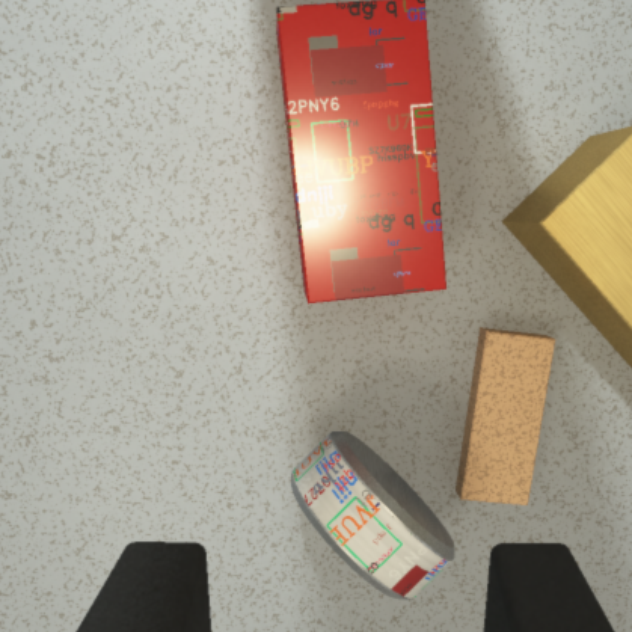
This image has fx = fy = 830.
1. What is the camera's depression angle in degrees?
82°
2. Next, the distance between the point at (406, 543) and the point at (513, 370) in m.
0.11 meters
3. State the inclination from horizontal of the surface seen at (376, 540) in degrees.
6°
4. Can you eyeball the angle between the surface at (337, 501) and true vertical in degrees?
50°
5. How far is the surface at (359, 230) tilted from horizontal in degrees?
0°
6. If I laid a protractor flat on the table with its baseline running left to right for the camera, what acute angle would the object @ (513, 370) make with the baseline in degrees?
83°
